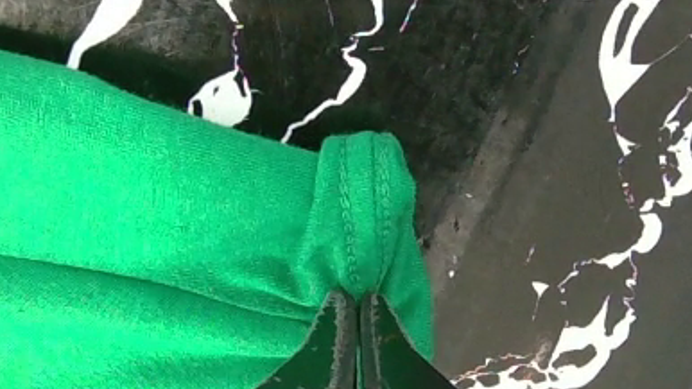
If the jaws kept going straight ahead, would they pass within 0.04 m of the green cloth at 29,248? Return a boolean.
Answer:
false
